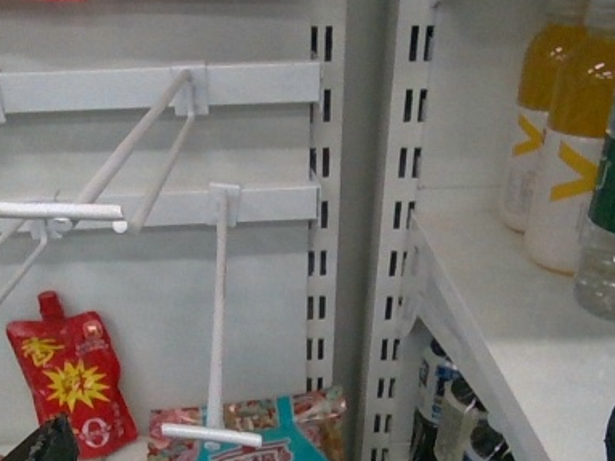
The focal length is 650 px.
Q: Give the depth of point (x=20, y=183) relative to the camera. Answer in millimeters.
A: 520 mm
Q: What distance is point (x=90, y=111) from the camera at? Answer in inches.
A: 19.9 in
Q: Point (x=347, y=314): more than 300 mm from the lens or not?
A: yep
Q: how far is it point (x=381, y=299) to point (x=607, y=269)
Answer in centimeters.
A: 25.0 cm
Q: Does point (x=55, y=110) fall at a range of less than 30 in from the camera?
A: yep
